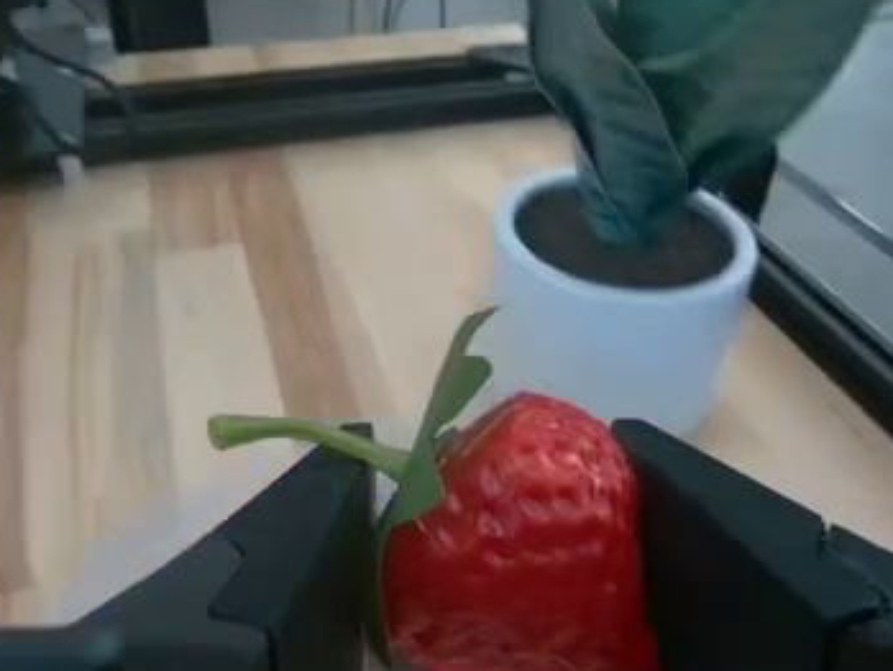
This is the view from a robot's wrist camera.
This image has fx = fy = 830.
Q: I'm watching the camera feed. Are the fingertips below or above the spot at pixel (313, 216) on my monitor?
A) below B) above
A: A)
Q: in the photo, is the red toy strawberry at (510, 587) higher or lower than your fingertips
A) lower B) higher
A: A)
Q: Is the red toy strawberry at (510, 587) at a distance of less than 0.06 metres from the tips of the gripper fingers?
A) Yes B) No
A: A)
